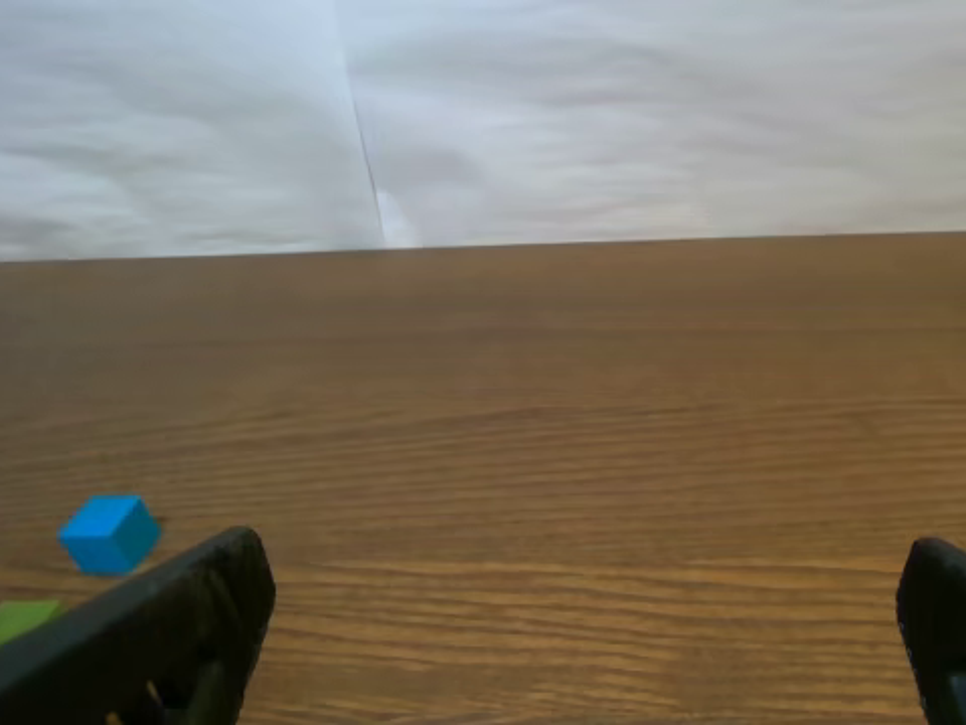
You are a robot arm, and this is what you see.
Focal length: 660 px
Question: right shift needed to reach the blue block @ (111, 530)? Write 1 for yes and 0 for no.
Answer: 0

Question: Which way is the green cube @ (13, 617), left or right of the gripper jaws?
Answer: Left.

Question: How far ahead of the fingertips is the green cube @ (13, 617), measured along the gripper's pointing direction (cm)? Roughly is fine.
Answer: ~11 cm.

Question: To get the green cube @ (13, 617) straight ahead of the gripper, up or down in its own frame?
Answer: Down.

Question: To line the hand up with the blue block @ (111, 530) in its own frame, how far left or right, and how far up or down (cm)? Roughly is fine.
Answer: Left: 23 cm and down: 14 cm.

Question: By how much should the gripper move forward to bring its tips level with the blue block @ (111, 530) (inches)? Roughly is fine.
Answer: ~6 in.

